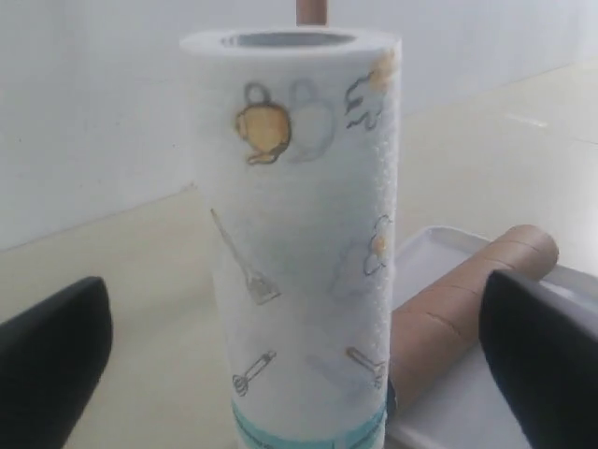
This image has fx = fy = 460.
Operator: Estimate depth: pixel (368, 81). Give it in meters.
Robot: 0.143 meters
Operator: What's the distance to pixel (321, 285) from the camera position? Give it in meters.
Robot: 0.166 meters
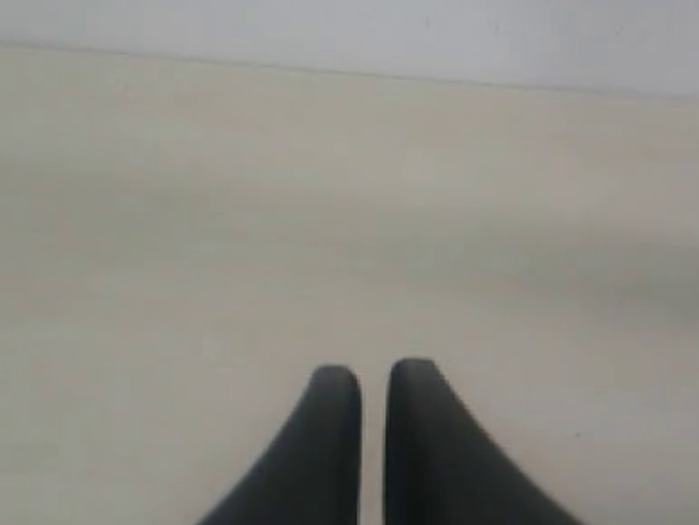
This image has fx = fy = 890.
Operator: Estimate depth: pixel (654, 388). Give it in meters.
Robot: 0.402 meters
Operator: What's the distance to pixel (663, 256) from the camera position? Give it in meters.
Robot: 0.492 meters
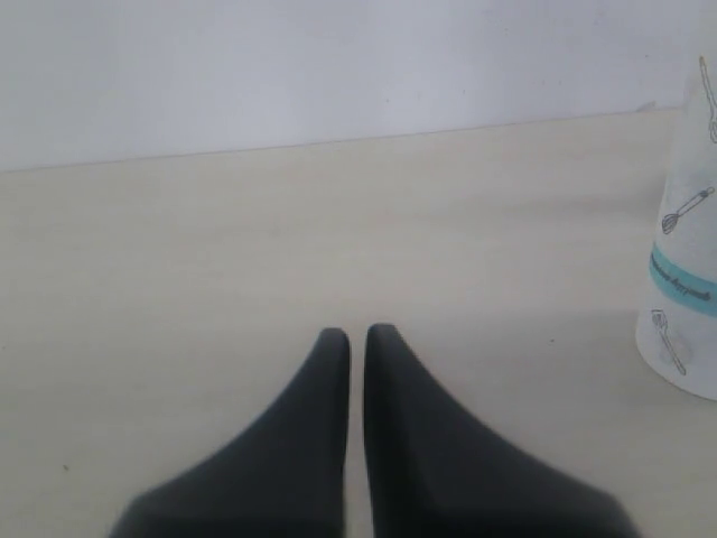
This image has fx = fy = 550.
Operator: Estimate depth: pixel (676, 499). Give it in meters.
Robot: 0.269 meters
Operator: What's the distance to pixel (513, 173) from the camera position? Give it in meters.
Robot: 0.557 meters
